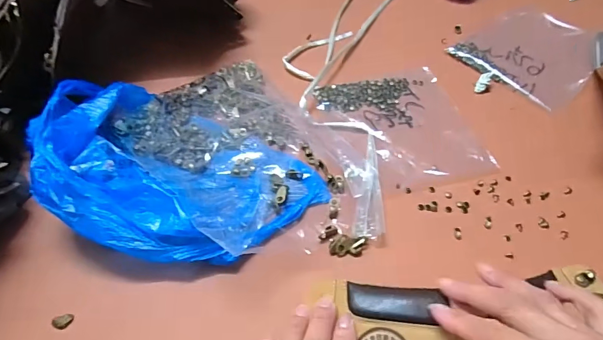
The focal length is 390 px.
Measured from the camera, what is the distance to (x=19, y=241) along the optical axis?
33.5 cm

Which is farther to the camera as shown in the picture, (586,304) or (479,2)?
(479,2)

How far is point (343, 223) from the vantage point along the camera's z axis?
33.1 centimetres

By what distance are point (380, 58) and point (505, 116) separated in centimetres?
15.2

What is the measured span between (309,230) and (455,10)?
15.28 inches

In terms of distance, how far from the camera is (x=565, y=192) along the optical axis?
1.162ft

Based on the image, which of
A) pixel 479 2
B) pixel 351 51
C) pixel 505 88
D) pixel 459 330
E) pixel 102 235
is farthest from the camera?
pixel 479 2

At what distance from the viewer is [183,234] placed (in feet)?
0.965

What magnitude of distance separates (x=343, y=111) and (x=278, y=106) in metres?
0.070

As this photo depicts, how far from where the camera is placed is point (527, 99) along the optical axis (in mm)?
420

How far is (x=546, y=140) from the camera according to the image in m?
0.387

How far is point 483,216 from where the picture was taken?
13.30 inches

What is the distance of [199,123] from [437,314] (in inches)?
11.17

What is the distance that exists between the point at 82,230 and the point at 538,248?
35.6 centimetres

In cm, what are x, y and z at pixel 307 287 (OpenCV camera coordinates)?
(0.4, 8.8, 29.8)

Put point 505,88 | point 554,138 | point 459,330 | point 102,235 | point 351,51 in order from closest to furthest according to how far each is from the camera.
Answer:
1. point 459,330
2. point 102,235
3. point 554,138
4. point 505,88
5. point 351,51

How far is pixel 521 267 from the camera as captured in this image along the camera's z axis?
0.309 metres

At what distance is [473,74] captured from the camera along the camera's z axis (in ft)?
1.475

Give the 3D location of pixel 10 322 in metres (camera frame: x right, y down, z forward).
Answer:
(-0.214, 0.112, 0.294)

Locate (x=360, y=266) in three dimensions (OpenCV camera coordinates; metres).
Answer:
(0.046, 0.075, 0.310)

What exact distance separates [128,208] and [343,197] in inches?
6.92

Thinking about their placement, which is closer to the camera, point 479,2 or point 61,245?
point 61,245

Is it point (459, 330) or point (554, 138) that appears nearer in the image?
point (459, 330)
